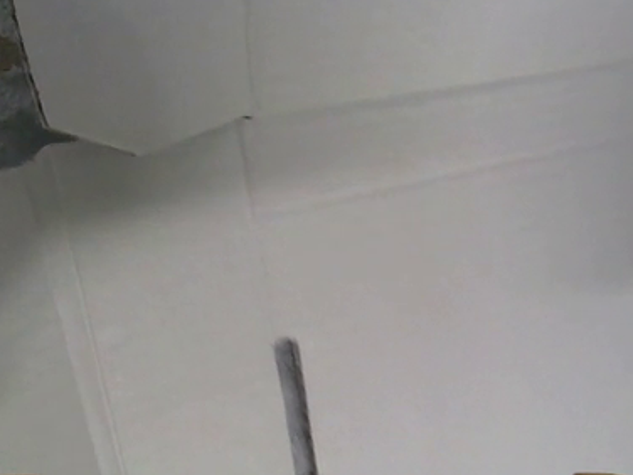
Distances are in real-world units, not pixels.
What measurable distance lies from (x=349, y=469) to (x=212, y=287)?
0.06 meters

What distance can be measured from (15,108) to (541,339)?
0.487ft

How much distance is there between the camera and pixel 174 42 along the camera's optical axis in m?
0.13

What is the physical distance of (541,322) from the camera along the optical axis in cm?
19.0

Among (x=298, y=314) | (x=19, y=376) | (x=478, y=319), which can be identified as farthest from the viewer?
(x=478, y=319)

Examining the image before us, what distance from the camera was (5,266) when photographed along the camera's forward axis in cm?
12.8

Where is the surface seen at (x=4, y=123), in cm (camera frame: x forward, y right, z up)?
(12.6, -6.0, 2.2)

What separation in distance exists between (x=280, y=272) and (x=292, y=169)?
0.02 meters

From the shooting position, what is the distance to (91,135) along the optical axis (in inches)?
4.94

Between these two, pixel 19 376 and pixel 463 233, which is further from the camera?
pixel 463 233

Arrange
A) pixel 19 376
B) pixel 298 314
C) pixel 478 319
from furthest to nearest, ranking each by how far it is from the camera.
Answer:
1. pixel 478 319
2. pixel 298 314
3. pixel 19 376

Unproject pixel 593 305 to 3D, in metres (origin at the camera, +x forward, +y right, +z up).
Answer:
(0.198, 0.082, -0.020)

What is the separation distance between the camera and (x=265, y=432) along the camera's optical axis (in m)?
0.15

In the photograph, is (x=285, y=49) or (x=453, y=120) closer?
(x=285, y=49)

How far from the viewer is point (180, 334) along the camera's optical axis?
144 mm

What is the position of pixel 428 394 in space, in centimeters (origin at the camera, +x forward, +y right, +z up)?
(17.4, 3.0, -4.2)

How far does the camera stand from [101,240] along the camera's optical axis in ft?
0.45

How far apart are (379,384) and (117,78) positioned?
96 millimetres

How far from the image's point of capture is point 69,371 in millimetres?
135

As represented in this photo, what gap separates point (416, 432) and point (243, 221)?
74mm

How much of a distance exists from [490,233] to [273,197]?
63 mm

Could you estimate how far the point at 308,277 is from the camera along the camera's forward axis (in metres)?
0.16

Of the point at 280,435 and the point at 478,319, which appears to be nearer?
the point at 280,435
